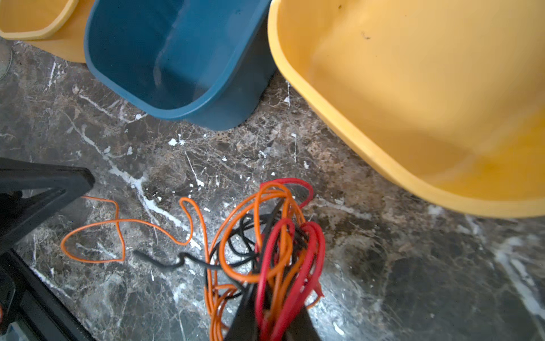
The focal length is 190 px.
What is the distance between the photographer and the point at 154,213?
0.201 m

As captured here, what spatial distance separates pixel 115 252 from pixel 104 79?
0.170m

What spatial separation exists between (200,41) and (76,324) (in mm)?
327

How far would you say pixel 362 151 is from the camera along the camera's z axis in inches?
3.36

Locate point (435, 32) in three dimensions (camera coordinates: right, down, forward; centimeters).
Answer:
(11.9, -9.3, 13.8)

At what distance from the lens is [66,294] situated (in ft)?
0.745

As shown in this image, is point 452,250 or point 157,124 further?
point 157,124

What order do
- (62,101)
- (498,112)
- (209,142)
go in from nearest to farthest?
1. (498,112)
2. (209,142)
3. (62,101)

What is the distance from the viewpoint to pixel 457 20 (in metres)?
0.134

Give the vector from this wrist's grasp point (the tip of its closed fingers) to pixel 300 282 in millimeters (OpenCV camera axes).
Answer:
(10, -16, -34)

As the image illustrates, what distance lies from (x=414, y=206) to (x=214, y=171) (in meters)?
0.165

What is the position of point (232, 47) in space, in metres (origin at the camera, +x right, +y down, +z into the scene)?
(-0.040, -0.113, 0.190)

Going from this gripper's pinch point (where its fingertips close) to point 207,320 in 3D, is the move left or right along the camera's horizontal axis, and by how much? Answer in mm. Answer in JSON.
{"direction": "left", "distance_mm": 56}

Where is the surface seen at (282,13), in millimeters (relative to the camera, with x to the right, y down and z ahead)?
(6, -85, 111)

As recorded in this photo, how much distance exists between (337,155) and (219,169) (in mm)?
107

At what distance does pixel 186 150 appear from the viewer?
19.8cm

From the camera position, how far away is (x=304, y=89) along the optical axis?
9.7 cm

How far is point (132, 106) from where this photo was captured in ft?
0.757

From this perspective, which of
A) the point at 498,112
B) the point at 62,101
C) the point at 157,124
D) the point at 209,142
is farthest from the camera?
the point at 62,101

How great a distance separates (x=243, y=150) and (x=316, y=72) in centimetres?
8.9

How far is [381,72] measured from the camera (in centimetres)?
14.6

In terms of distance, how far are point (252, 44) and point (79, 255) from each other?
29.8 cm

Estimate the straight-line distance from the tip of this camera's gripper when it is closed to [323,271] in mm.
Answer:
70

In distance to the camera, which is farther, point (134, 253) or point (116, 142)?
point (116, 142)

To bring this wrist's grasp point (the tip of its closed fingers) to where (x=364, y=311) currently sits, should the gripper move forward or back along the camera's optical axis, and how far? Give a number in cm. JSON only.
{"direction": "forward", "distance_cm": 4.0}

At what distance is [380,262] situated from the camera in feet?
0.442

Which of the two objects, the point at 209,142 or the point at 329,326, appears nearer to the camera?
the point at 329,326
